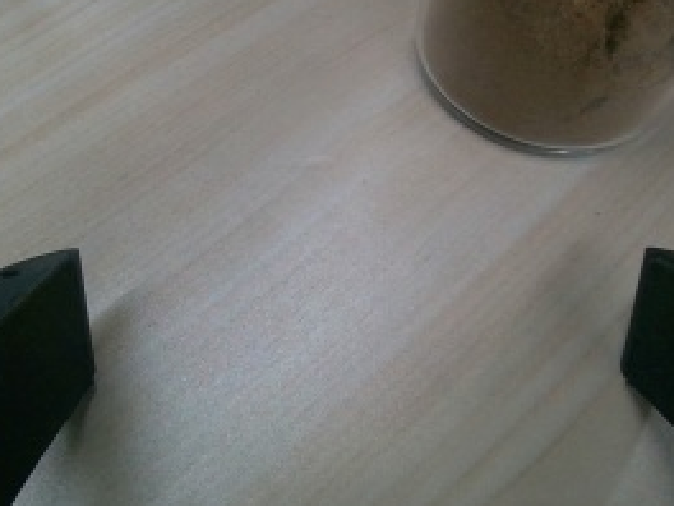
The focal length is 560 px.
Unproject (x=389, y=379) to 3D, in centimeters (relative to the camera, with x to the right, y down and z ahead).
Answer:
(1.2, 2.9, 12.9)

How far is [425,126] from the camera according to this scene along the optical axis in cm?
16.2

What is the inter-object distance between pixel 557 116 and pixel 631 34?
2.7 cm

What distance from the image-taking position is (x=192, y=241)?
140 millimetres

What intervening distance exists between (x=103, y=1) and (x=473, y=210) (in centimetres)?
13.5

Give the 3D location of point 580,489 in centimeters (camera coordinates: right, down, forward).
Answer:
(5.1, 5.0, 12.2)

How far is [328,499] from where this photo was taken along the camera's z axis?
117 mm

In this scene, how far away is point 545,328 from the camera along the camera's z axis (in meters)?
0.137

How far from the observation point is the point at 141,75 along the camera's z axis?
16.2cm

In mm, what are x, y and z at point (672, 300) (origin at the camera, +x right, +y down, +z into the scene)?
(53, 7, 91)

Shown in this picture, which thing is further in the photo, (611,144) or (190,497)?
(611,144)

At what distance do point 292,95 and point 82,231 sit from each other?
0.071 m

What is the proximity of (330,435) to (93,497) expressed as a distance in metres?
0.051

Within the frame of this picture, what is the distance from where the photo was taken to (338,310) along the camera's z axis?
0.135m

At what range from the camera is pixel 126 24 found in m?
0.169

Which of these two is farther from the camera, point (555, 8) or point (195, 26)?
point (195, 26)

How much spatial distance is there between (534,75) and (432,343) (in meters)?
0.068

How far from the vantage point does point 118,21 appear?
0.557 ft

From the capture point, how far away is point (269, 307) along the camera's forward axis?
0.134 metres

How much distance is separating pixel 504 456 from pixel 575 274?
49 millimetres
